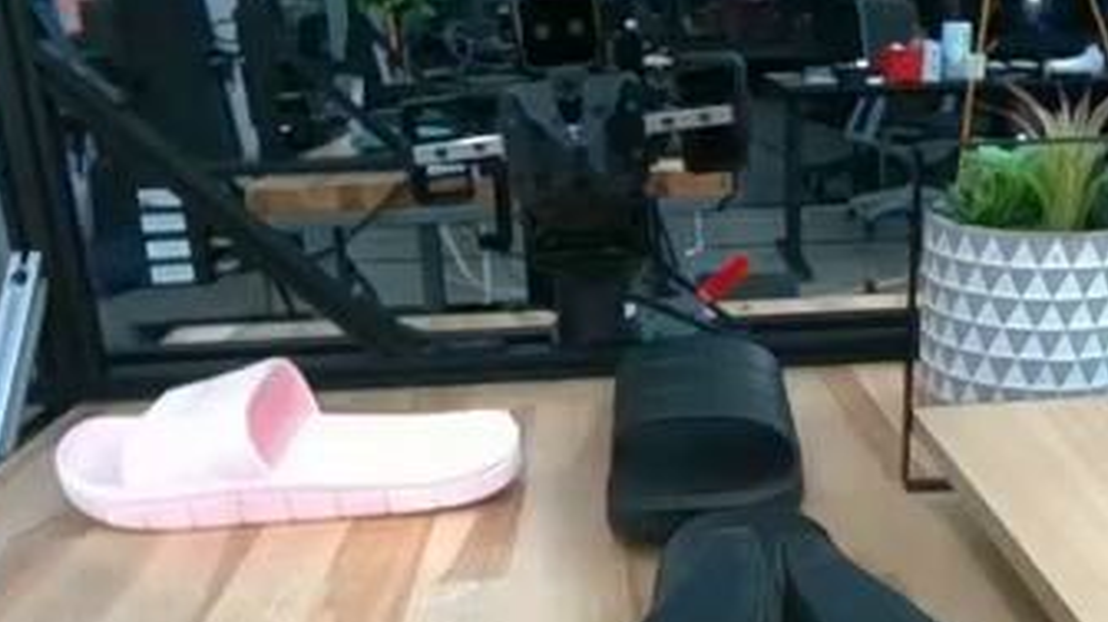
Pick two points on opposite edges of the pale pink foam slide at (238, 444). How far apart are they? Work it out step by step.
Actual size ≈ 24.0 cm
Endpoints: (56, 457), (515, 425)
Apparent size = √((515 − 56)² + (457 − 425)²) = 460 px
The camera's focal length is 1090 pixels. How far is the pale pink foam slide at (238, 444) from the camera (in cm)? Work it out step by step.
Distance from the camera = focal length × actual size ÷ apparent size = 1090 × 24.0 ÷ 460 = 56.9 cm
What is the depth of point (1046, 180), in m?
0.612
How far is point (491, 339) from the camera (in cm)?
79.5
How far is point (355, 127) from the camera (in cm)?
220.0
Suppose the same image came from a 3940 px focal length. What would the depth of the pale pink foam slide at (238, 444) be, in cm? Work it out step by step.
Distance from the camera = focal length × actual size ÷ apparent size = 3940 × 24.0 ÷ 460 = 205.6 cm
